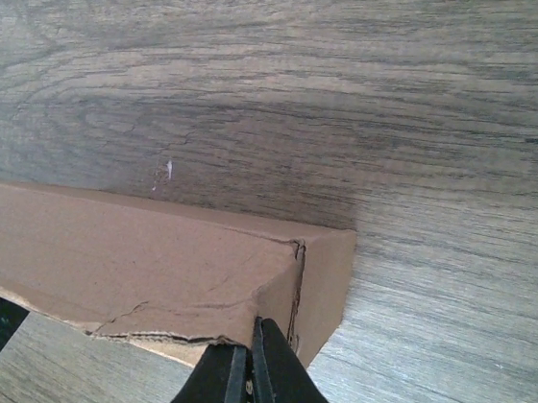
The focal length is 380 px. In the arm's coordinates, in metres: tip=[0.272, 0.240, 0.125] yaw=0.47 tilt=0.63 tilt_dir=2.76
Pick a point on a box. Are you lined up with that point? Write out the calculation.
Box: at (165, 277)
Where the gripper would land if it went straight down: (297, 305)
Gap right in the image ≈ -0.023 m
Gap up in the image ≈ 0.015 m
Image right, in the arm's axes = (cos(yaw), sin(yaw)) = (cos(0.47), sin(0.47)) = (0.892, 0.453)
Image up, in the arm's axes = (-sin(yaw), cos(yaw)) = (-0.453, 0.892)
Move = gap right × image right + gap up × image up = -0.023 × (0.892, 0.453) + 0.015 × (-0.453, 0.892) = (-0.027, 0.003) m
Goal = tip + move = (0.272, 0.240) + (-0.027, 0.003) = (0.245, 0.243) m
Length of the move = √((-0.027)² + 0.003²) = 0.027 m
Lined up (within 0.02 m)? 0.027 ≥ 0.02, so no
